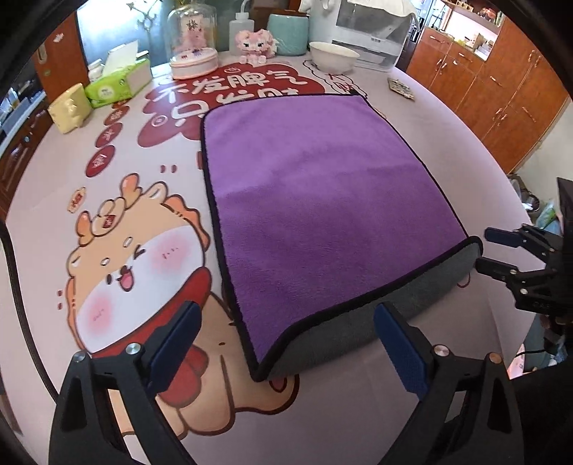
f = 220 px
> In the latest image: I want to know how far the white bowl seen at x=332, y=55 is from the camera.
~32.4 centimeters
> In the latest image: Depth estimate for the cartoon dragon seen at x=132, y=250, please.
~17.0 centimeters
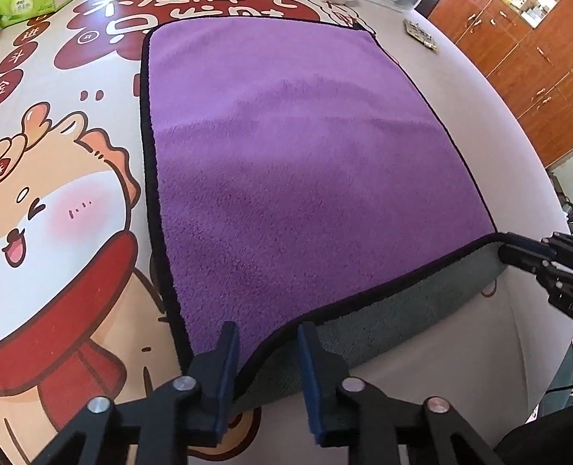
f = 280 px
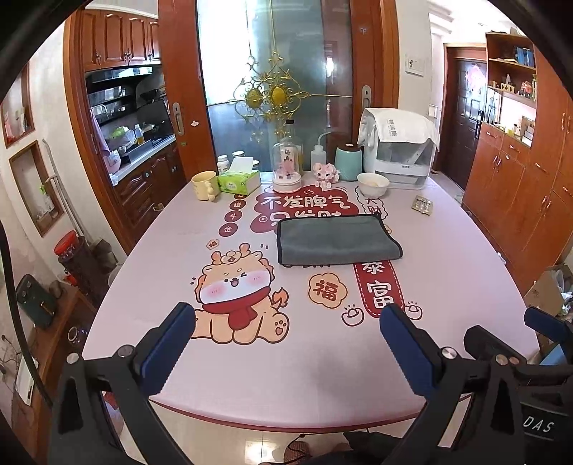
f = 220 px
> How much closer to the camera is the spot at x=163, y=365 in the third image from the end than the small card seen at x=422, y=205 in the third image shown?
59.8 centimeters
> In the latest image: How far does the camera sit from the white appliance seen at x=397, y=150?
~66.5 centimeters
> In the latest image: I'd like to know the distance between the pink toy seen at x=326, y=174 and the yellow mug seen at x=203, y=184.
~43.5 centimeters
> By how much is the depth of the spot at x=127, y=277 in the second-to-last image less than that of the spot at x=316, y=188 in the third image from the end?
8.8 centimeters
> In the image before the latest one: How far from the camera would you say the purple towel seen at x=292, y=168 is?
~17.7 centimeters
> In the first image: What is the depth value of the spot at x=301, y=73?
~36.5 centimeters
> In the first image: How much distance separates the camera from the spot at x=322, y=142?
~24.9 centimeters
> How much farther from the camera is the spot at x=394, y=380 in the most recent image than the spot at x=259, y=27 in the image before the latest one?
3.9 centimeters
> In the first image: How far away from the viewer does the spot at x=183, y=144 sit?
~23.3 centimeters
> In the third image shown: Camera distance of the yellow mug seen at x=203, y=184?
~70.8 centimeters
